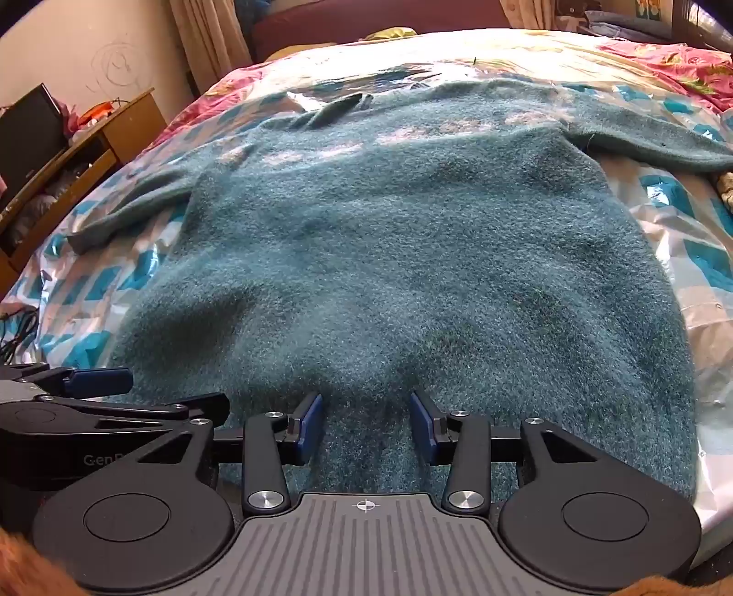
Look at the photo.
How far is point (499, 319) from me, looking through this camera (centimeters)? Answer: about 18.5 cm
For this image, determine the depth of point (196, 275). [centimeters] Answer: about 25.6 cm
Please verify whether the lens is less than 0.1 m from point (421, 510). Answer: yep
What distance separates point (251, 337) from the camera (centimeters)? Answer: about 20.7 cm
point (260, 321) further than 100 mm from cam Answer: yep
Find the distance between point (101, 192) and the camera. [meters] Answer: about 0.574 m
